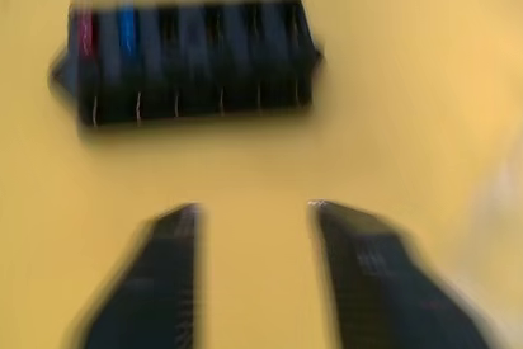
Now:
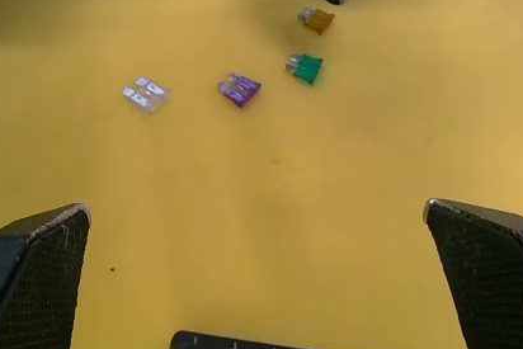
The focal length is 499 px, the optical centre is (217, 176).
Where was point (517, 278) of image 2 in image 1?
on the gripper
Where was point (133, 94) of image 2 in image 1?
out of view
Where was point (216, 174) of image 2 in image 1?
out of view
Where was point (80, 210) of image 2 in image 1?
on the gripper
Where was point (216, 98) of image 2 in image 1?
out of view
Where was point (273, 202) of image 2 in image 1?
out of view
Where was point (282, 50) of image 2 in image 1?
out of view
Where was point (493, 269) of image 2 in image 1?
on the gripper
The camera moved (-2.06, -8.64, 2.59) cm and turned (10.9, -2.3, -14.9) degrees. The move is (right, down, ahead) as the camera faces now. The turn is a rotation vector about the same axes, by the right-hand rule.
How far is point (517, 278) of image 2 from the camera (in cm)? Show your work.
Match in image 1: it moves with the camera, so can't triangulate
Depth by eye ~ 7.4 cm
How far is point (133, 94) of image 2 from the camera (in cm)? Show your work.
Match in image 1: out of view, so can't triangulate
Depth by eye ~ 25.2 cm
